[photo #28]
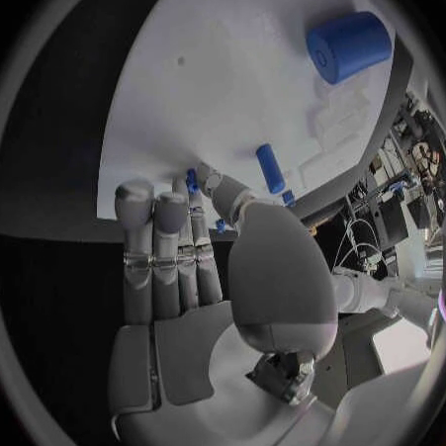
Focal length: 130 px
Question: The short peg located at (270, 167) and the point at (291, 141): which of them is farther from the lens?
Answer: The point at (291, 141).

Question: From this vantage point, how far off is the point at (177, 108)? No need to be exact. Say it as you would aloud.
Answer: Seven centimetres.

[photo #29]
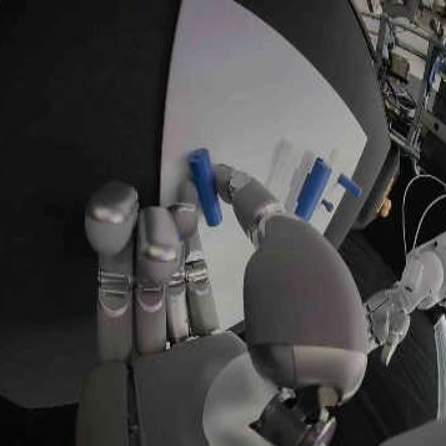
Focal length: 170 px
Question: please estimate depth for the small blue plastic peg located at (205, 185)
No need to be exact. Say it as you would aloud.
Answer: Eleven centimetres.

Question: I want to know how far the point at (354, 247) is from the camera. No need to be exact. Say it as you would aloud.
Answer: One hundred seventy-nine centimetres.

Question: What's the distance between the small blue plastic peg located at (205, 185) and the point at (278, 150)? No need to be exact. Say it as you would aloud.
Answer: Eight centimetres.

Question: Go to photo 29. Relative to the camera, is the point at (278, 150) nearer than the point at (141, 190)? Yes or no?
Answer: No.

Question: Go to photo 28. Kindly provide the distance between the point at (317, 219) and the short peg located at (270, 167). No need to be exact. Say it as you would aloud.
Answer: One hundred thirty-three centimetres.

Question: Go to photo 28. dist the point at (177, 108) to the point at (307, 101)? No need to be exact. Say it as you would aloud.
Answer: Twelve centimetres.

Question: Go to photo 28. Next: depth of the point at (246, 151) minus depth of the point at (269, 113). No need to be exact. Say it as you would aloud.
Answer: Three centimetres.

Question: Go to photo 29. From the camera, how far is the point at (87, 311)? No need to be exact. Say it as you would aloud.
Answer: Thirteen centimetres.

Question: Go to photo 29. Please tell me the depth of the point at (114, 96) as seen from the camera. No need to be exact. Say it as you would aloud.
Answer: Seven centimetres.

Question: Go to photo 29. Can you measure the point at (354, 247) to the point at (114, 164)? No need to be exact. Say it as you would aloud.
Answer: Two hundred forty-seven centimetres.

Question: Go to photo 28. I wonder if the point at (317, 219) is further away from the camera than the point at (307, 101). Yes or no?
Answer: Yes.

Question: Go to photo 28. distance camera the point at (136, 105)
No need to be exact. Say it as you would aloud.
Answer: Six centimetres.

